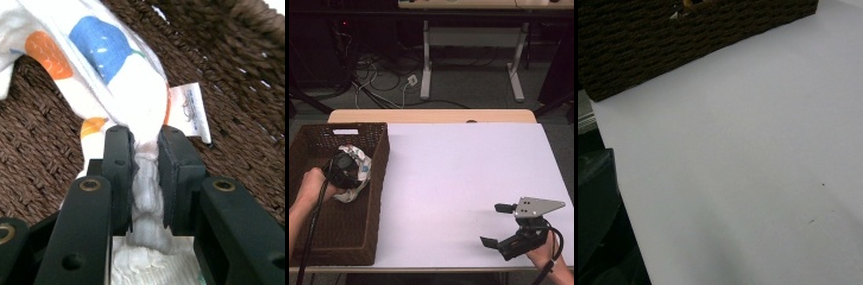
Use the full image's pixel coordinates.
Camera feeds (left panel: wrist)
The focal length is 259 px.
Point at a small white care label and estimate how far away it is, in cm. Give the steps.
Location: (189, 113)
Edge pixels: (178, 85), (189, 135)
Apparent span = √((189 - 178)² + (135 - 85)²) = 51 px
True span ≈ 2.6 cm
Depth = focal length × true span / apparent span = 259 × 2.6 / 51 = 13.2 cm
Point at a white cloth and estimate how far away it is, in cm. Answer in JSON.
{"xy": [109, 54], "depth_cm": 9.2}
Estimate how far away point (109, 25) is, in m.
0.094
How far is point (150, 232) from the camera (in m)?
0.094
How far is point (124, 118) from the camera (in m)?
0.097
